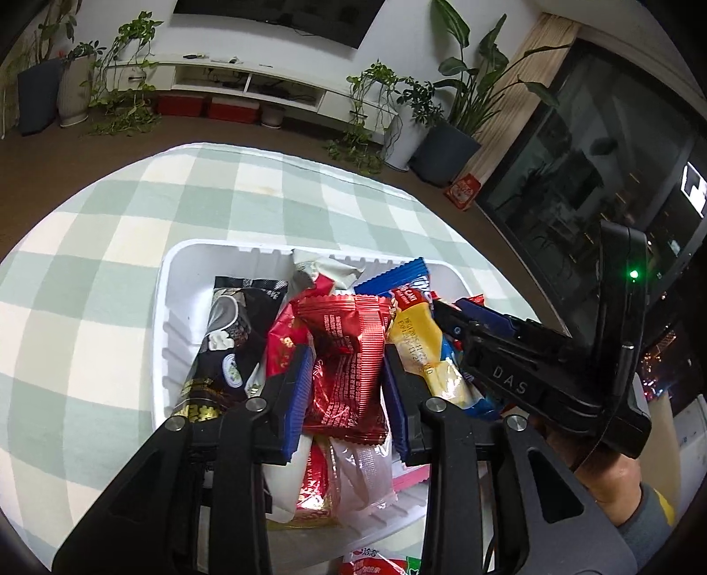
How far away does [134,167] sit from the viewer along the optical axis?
0.21 meters

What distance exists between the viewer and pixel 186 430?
0.200ft

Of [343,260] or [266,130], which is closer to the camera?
[343,260]

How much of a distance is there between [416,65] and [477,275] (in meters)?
2.12

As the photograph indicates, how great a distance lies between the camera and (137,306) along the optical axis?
144mm

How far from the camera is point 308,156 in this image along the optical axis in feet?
5.04

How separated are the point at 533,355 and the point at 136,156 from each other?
5.048ft

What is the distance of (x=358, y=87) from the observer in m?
1.46

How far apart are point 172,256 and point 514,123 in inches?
108.57

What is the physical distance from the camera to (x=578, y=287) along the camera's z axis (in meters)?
1.72

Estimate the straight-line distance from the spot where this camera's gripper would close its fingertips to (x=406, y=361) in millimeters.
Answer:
42

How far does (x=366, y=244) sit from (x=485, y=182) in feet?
8.27

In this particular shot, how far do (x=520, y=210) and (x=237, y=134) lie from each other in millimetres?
2645

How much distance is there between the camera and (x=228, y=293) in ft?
0.51

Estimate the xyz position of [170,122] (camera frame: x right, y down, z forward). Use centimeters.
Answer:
(-111.3, -101.5, 123.3)

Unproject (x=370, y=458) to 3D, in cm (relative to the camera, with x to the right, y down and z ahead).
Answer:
(1.2, 8.8, 11.6)

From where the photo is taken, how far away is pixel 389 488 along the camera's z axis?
0.367 feet

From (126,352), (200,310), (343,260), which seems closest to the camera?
(126,352)

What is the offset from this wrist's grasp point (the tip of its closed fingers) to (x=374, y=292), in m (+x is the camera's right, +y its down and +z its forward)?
(0.020, -0.028, 0.059)

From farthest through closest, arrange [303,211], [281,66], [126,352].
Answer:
[281,66] > [303,211] > [126,352]

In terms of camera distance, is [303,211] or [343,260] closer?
[343,260]

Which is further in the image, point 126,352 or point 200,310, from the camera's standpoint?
point 200,310

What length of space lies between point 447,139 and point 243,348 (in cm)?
217.9

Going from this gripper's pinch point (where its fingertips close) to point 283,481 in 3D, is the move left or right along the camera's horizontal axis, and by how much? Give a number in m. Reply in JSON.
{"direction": "left", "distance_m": 0.028}

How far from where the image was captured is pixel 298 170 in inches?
12.63

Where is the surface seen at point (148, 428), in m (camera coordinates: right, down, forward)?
(-0.109, 0.080, 0.103)

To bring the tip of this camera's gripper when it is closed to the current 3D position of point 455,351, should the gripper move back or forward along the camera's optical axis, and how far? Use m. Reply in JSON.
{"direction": "forward", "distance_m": 0.023}
